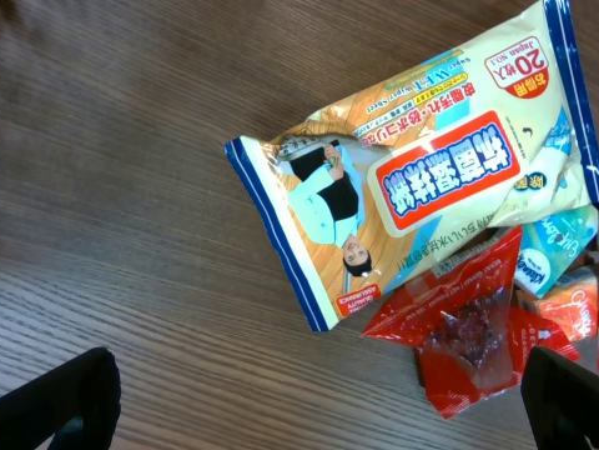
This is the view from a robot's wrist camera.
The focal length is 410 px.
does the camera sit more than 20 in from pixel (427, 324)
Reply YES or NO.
NO.

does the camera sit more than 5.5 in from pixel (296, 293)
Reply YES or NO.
YES.

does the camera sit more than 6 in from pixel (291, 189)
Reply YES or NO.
YES.

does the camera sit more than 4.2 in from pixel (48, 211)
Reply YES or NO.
YES.

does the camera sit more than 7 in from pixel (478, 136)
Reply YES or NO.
YES.

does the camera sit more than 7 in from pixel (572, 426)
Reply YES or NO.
NO.

